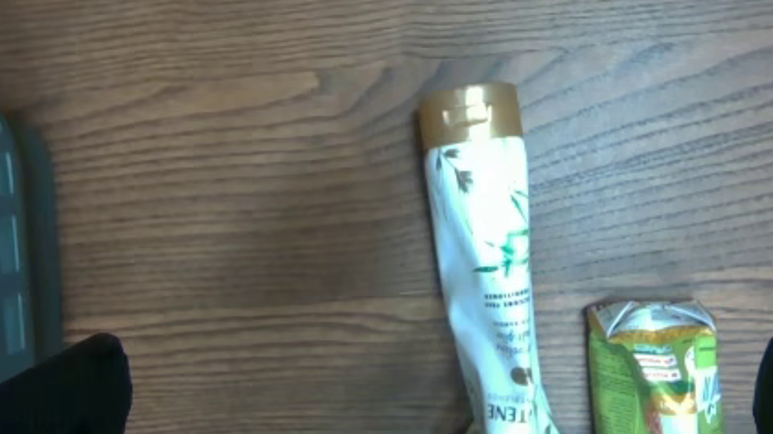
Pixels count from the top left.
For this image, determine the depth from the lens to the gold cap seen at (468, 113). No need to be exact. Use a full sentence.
The gold cap seen at (468, 113) has a depth from the camera of 27 cm.
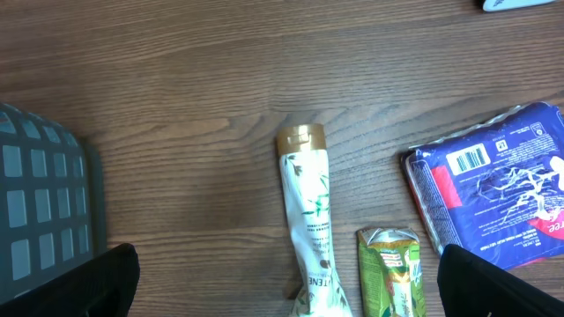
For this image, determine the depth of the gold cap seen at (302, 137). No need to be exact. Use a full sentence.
The gold cap seen at (302, 137) has a depth from the camera of 27 cm.
